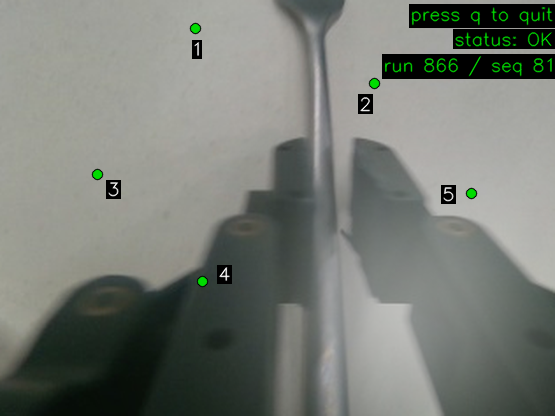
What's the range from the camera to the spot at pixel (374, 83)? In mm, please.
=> Roughly 121 millimeters
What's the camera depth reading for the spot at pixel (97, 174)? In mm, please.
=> Roughly 106 millimeters
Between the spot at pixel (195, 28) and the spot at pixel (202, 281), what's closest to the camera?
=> The spot at pixel (202, 281)
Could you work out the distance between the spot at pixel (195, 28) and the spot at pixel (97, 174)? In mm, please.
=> Roughly 51 millimeters
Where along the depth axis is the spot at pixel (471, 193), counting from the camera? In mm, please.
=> Roughly 123 millimeters
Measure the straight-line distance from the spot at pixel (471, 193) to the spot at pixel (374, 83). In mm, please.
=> Roughly 49 millimeters
